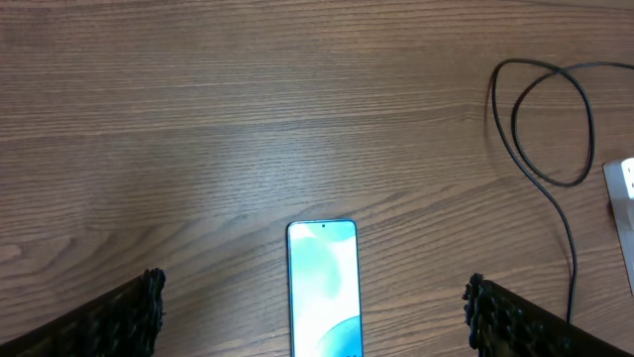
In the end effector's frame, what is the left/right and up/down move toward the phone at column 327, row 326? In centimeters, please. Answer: You'd move 1.0 cm right and 20.7 cm down.
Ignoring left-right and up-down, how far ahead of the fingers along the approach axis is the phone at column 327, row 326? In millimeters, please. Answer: 158 mm.
